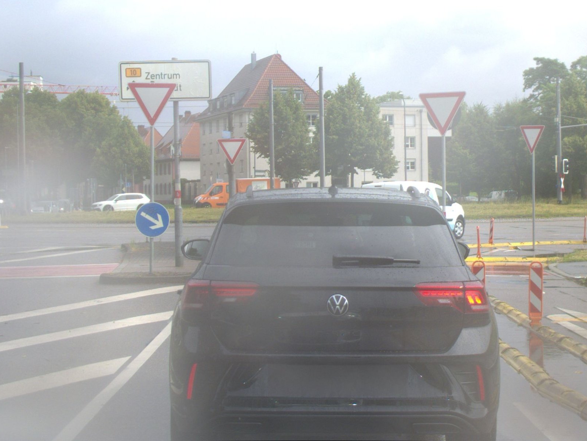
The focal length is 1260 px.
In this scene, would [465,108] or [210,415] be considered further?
[465,108]

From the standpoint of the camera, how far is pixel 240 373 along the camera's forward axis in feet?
20.5

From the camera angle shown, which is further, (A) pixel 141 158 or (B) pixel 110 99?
(B) pixel 110 99

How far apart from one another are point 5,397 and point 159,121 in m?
12.0

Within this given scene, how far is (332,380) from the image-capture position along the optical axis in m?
6.23

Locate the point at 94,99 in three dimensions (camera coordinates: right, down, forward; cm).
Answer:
(-400, -241, 2526)

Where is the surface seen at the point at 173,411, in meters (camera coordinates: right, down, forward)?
(-0.60, 0.94, 6.27)

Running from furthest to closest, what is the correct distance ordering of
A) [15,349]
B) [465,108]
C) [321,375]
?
[465,108]
[15,349]
[321,375]

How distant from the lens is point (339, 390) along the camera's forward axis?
20.3 feet

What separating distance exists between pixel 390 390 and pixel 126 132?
19684 mm

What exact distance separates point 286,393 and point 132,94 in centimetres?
1955

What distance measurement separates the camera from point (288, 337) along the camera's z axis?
6.30m

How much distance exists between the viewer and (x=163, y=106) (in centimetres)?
2131

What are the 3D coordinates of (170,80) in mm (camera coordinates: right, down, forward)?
(-2488, -2805, 25365)

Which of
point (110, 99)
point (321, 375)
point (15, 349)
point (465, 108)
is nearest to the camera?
point (321, 375)

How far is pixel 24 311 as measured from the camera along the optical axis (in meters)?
16.8

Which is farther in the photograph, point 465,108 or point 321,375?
point 465,108

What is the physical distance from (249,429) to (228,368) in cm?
32

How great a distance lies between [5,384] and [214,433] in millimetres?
4500

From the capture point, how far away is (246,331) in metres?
6.31

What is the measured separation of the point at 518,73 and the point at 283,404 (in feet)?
67.3

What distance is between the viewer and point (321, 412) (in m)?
6.16

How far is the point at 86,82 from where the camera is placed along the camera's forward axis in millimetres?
25150
